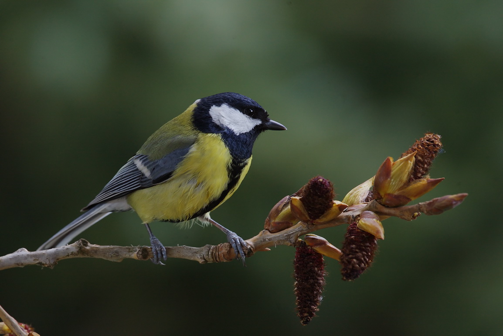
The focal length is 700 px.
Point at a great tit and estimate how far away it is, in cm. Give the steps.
Location: (182, 170)
Opposite edges: (39, 249), (266, 112)
Size in pixels = sqrt((266 - 39)^2 + (249 - 112)^2) = 265 px
True size: about 12.1 cm
Depth = focal length * true size / size in pixels = 700 * 12.1 / 265 = 32.0 cm
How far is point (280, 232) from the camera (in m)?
0.238
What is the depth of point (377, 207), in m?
0.220
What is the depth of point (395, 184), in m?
0.217
